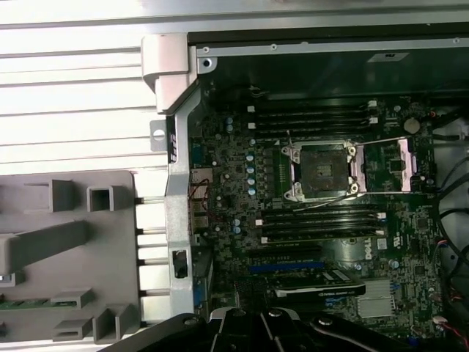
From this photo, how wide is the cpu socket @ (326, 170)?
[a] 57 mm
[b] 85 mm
b
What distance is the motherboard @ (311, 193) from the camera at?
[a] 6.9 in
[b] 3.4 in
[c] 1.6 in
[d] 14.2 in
d
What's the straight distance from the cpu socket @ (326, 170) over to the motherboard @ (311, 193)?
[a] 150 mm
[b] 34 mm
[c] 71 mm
b
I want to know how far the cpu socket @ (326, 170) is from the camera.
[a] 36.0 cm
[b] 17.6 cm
a
